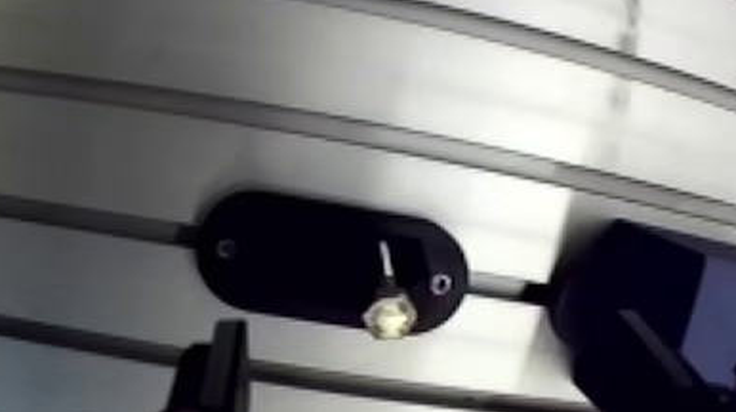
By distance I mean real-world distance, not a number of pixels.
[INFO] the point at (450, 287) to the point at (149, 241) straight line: 117 mm.
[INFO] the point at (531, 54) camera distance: 279 mm.
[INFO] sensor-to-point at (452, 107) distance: 278 mm.
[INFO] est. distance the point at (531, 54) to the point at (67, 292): 205 mm.
